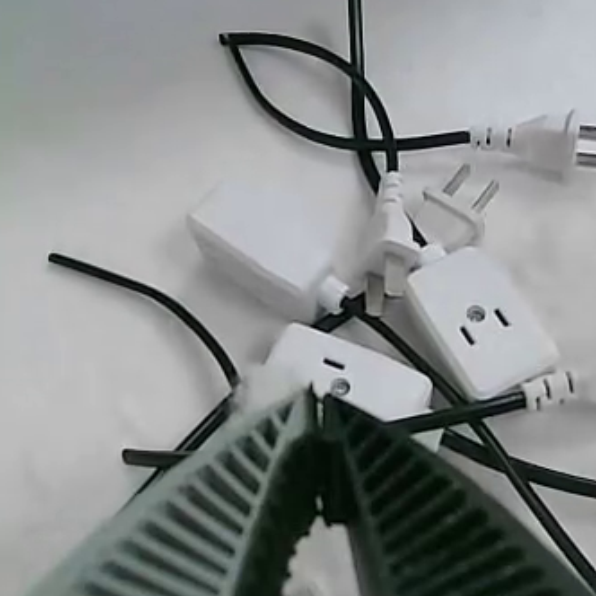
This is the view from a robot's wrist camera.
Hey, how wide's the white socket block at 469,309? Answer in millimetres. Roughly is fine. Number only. 29
